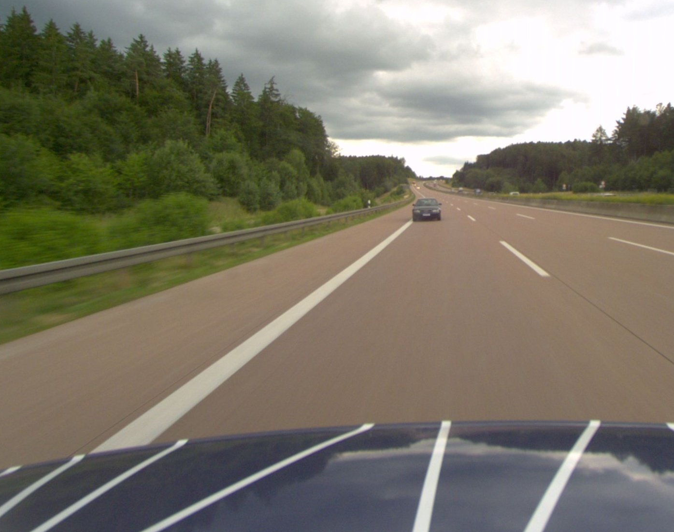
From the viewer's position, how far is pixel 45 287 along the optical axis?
7.37 metres

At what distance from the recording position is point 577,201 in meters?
29.5

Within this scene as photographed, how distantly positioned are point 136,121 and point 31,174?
3063 centimetres

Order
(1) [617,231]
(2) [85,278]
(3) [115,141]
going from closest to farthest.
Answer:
1. (2) [85,278]
2. (1) [617,231]
3. (3) [115,141]

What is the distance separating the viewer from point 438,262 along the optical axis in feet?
34.8

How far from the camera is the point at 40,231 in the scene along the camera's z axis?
10.9 metres

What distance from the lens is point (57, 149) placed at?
53043mm

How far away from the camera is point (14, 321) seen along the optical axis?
703 cm

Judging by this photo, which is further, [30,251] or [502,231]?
[502,231]

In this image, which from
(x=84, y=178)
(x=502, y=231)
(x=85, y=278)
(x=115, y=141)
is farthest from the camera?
(x=115, y=141)

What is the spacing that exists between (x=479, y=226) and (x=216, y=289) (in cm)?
1467

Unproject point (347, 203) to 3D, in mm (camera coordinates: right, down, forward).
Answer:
(1294, -5439, 39195)

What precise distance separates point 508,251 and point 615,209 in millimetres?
15912

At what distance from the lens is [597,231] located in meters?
15.5

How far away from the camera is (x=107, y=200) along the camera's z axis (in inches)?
1856

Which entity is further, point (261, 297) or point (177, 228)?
point (177, 228)

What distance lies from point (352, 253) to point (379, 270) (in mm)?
3472

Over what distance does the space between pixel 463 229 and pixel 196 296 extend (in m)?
13.4

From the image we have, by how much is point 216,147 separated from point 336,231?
67.0 metres

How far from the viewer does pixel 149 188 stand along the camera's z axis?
58.6 meters

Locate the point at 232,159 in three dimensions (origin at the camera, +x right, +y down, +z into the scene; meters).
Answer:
(-15.77, -17.67, 76.52)

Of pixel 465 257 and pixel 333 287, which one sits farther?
pixel 465 257

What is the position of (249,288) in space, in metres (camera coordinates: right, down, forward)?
(-1.48, 0.38, 9.09)
